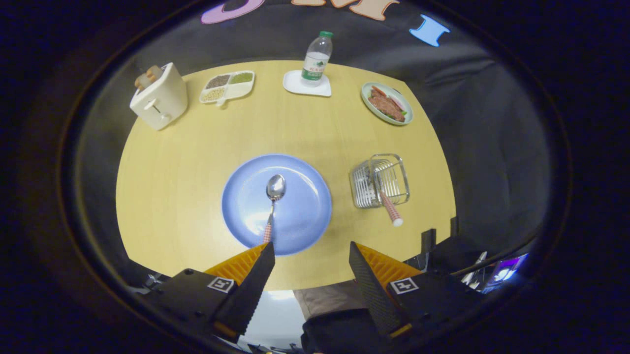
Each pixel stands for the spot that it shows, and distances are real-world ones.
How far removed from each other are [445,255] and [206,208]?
1.241 metres

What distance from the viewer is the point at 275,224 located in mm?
290

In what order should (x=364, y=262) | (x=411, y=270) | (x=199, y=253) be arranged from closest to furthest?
(x=411, y=270)
(x=364, y=262)
(x=199, y=253)

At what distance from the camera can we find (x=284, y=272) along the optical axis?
273 millimetres

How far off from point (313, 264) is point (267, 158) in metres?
0.259

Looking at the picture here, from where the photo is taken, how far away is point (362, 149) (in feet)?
1.255

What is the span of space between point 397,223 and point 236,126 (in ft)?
1.265

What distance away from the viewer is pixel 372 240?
13.00 inches

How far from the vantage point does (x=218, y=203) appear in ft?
0.901

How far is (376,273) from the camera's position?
3.45 inches

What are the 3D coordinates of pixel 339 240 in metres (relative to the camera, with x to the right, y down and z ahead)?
(0.043, 0.136, 0.315)

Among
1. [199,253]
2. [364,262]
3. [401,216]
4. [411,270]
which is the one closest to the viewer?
[411,270]

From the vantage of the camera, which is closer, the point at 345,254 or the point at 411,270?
the point at 411,270

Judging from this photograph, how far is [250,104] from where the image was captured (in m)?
0.336

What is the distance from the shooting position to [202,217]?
10.20 inches

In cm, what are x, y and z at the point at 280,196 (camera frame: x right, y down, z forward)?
(-7.3, 2.9, 30.0)

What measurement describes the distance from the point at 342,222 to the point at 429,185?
0.319 m

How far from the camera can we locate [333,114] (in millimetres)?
388

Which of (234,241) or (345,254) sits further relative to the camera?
(345,254)

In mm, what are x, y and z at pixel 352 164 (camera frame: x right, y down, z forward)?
(79, -51, 365)

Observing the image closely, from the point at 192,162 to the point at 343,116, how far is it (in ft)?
1.296

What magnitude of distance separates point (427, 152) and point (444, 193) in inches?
6.79

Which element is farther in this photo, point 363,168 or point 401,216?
point 401,216
